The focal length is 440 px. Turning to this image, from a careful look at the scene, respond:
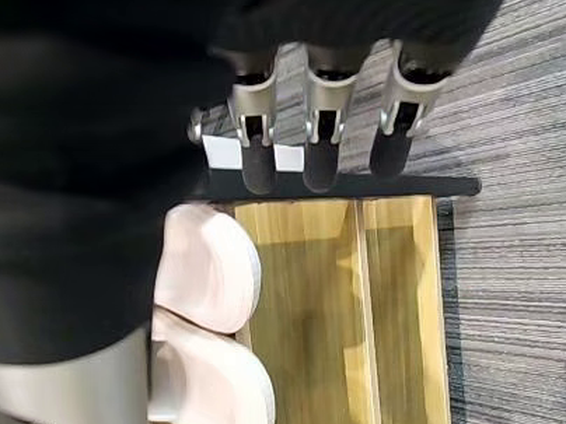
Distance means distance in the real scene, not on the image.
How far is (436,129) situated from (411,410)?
0.407 metres

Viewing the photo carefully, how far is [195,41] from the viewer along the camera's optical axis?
0.051m

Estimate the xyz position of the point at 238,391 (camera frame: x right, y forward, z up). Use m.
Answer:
(-0.030, 0.292, -0.126)

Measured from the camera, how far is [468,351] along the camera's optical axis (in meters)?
0.656

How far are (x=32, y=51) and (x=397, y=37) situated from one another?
56 millimetres

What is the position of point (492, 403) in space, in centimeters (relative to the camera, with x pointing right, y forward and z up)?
(30.3, 63.3, -27.9)

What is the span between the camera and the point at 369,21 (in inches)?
2.79

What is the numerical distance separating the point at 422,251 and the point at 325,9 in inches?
22.31

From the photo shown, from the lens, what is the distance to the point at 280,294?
1.681 feet

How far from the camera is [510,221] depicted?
625mm

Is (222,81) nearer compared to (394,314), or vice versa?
(222,81)

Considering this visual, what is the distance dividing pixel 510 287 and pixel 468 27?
628 mm

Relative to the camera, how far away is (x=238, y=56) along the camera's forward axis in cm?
11.4

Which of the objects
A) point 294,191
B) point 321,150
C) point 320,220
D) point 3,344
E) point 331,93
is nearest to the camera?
point 3,344

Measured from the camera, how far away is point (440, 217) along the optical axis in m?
0.684

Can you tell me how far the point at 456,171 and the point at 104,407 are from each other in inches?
26.59

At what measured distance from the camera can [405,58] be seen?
11.6cm

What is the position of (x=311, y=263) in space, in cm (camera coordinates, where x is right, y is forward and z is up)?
(3.2, 48.6, -5.8)

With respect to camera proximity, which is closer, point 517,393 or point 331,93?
point 331,93

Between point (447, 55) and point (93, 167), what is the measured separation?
8.8 cm

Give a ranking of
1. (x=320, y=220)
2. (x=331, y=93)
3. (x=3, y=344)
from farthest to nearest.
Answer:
1. (x=320, y=220)
2. (x=331, y=93)
3. (x=3, y=344)

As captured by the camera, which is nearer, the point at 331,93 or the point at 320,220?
the point at 331,93

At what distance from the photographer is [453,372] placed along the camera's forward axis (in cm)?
66.9
